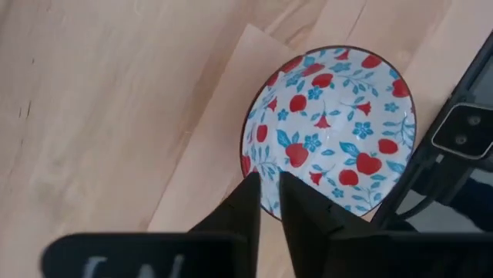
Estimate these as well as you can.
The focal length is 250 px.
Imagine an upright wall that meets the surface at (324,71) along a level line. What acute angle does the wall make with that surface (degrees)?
27 deg.
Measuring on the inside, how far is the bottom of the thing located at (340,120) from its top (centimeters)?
4.5 cm.
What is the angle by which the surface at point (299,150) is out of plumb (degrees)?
79 deg.
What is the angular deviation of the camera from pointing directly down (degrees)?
17 deg.
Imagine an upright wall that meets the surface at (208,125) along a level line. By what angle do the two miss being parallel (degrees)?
90 deg.
